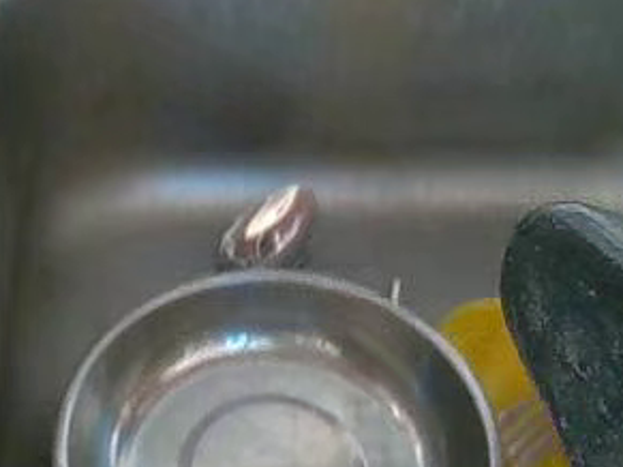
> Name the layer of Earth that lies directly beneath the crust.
The mantle
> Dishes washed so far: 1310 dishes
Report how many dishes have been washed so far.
So far, 1310 dishes have been washed.
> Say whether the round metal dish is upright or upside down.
Upright
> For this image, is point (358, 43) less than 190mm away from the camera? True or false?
false
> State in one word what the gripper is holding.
Nothing
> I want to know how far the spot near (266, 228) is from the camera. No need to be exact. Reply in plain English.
The distance from the camera to the spot near (266, 228) comes out to 431mm.
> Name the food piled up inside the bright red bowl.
The bowl is silver metal and looks empty.
